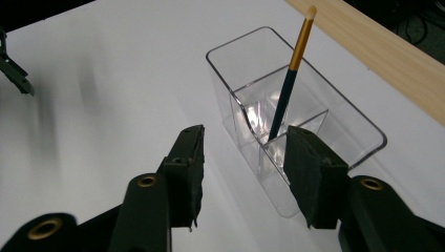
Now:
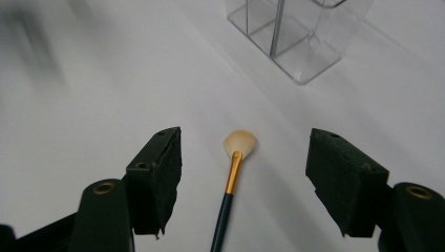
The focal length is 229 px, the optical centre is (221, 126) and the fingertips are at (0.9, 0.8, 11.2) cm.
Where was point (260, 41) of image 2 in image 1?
[249, 158]
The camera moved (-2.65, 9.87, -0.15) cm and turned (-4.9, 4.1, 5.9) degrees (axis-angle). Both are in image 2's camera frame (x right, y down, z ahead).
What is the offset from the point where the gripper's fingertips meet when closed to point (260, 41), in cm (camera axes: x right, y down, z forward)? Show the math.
Match in image 1: (249, 158)
Lens distortion: small
Corrected for the turn = (249, 158) rotated by (4.9, -4.1, -5.9) degrees = (234, 136)
Shift in y = 136 - 41 = 95 px
Pixels from centre = 136 - 126 = 10 px
Depth = (focal length · move down - pixels from centre · move ahead) / shift = (229 · 9.87 - 10 · (-0.15)) / 95 = (2260.23 - (-1.5)) / 95 = 2261.73 / 95 = 23.8 cm
Right of the camera ≈ 4.1 cm
Down from the camera ≈ -9.0 cm
Offset = (right, down, depth) - fingertips = (4.1, -9.0, 23.8) - (0.9, 0.8, 11.2) = (3.2, -9.8, 12.6) cm
Is that point where the fingertips would close? no
